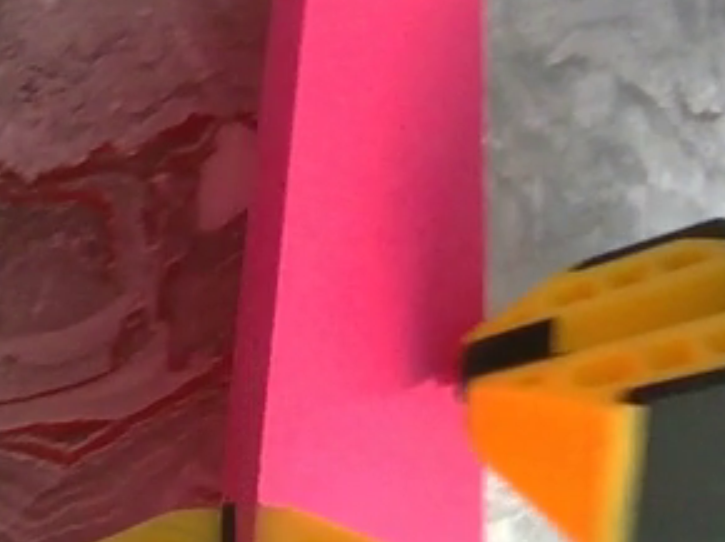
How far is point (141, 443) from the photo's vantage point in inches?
6.24

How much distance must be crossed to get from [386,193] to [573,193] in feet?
0.28

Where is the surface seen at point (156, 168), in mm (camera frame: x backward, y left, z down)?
(-153, 33, -16)

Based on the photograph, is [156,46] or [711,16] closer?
[156,46]

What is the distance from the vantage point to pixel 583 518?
7.42 inches

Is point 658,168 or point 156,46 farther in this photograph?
point 658,168

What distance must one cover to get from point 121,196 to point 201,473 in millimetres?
52

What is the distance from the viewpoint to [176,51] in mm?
153

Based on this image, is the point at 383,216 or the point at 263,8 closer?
the point at 263,8

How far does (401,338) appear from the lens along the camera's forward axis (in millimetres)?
208

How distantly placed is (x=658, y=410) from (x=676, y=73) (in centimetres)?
16.6

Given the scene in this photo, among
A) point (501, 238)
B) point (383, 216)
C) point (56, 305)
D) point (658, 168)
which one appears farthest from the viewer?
point (658, 168)

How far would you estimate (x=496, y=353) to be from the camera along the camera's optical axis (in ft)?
0.72

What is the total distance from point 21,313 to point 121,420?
0.089 ft

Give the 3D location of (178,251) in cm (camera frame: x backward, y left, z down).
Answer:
(-15.9, 3.0, -0.3)

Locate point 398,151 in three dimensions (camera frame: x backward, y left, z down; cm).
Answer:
(-19.9, -0.7, -2.4)

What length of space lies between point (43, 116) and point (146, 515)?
0.224 ft

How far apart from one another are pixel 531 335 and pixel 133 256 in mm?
98

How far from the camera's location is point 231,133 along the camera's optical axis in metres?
0.17

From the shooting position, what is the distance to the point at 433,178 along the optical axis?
0.21 m

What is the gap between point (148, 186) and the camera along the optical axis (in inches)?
5.99

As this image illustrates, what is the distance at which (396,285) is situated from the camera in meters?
0.20

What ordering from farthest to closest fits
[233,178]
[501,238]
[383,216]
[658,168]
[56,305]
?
[658,168], [501,238], [383,216], [233,178], [56,305]
